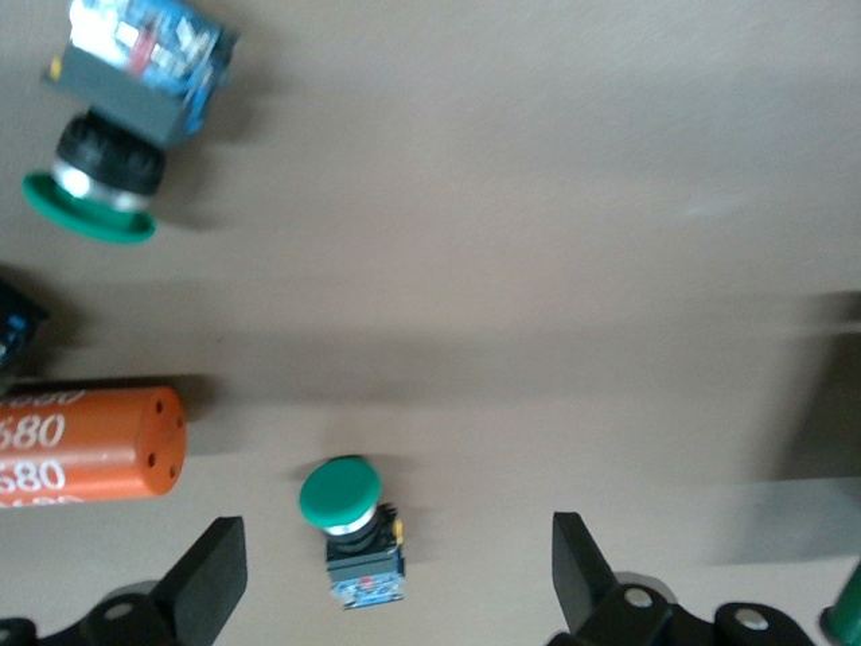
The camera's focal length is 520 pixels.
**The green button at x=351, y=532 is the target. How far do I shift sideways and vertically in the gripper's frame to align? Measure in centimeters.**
left: 2.8, then down: 3.9

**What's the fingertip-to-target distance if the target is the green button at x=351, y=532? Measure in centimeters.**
8.8

